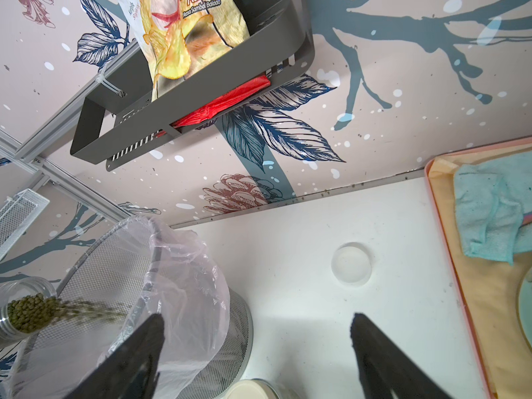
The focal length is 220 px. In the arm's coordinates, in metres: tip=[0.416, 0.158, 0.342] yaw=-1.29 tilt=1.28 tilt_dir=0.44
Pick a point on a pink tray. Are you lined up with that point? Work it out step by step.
Pink tray: at (448, 214)
Where the gripper would land if it went straight down: below the image
Offset right in the image ~ 0.196 m
Offset up in the image ~ 0.216 m
Image right, in the arm's axes = (cos(yaw), sin(yaw)) = (cos(-1.29), sin(-1.29)) = (0.277, -0.961)
Image up, in the arm's axes = (-sin(yaw), cos(yaw)) = (0.961, 0.277)
Move = offset right * image right + offset up * image up = 0.196 * (0.277, -0.961) + 0.216 * (0.961, 0.277) = (0.262, -0.129) m
Goal = tip + move = (0.416, 0.158) + (0.262, -0.129) = (0.678, 0.029) m
Length of the move = sqrt(0.262**2 + (-0.129)**2) = 0.292 m
Lined up (within 0.02 m)? 0.292 >= 0.02, so no
